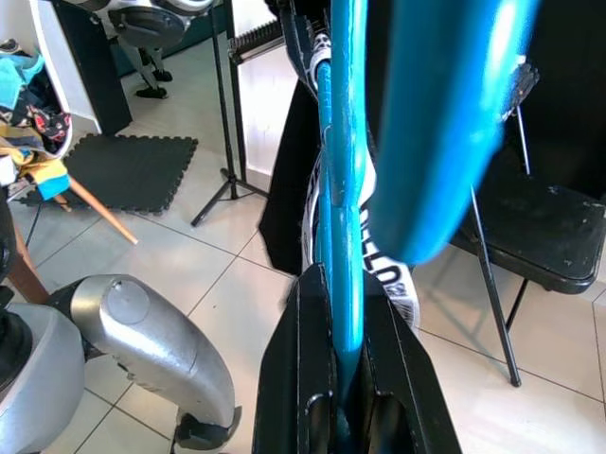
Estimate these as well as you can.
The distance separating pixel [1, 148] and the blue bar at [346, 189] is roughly 106.4 centimetres.
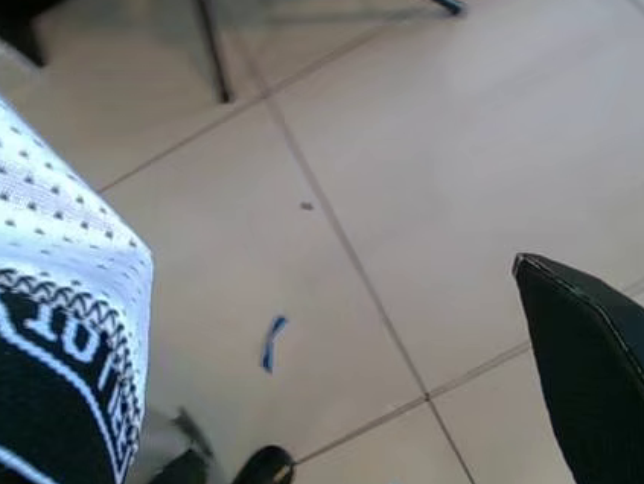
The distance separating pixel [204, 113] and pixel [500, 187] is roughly 48.7 centimetres.
